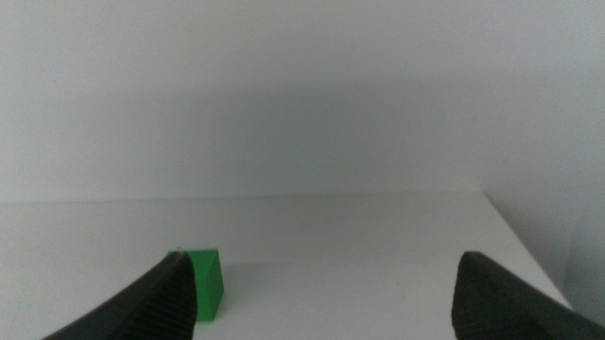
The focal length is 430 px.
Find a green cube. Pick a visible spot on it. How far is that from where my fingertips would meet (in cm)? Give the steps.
Where the fingertips would meet: at (326, 282), depth ≈ 11.9 cm
Green cube: at (204, 258), depth ≈ 41.2 cm
Ahead = object depth - fingertip depth = 41.2 - 11.9 = 29.3 cm
Right of the fingertips ≈ -10.1 cm
Down from the fingertips ≈ 5.4 cm
Total distance = √(ahead² + right² + down²) = √(29.3² + (-10.1)² + 5.4²) = 31.5 cm
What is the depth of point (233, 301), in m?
0.42
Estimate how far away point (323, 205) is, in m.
0.60
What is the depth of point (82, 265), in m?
0.49
